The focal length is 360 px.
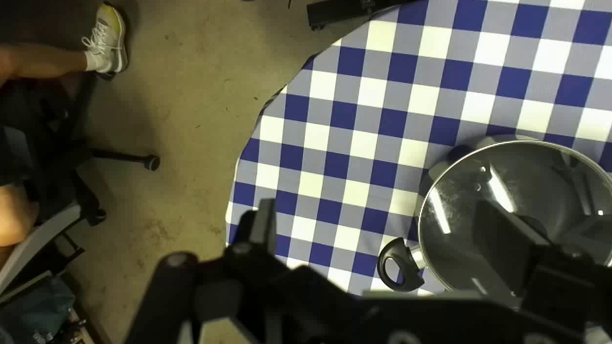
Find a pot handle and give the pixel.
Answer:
(398, 268)

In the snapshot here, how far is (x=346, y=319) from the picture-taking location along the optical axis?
0.080 m

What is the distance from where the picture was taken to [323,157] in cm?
63.8

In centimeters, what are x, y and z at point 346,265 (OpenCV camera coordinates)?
(7.8, 17.9, 68.1)

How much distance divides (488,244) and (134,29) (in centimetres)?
169.1

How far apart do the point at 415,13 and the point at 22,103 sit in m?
1.268

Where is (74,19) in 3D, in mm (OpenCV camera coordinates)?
(-995, -654, 1542)

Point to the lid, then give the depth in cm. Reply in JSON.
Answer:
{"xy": [457, 191], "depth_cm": 59.0}

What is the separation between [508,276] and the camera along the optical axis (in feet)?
0.441

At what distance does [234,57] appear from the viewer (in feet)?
4.703

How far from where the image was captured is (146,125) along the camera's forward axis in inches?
62.90

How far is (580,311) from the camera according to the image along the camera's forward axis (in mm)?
85

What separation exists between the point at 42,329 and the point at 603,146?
2.121 m

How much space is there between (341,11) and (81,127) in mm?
1304

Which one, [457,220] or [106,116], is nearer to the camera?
[457,220]

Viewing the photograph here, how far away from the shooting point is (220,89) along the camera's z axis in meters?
1.479

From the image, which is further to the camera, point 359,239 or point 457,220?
point 359,239

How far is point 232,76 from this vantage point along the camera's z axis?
145.5cm
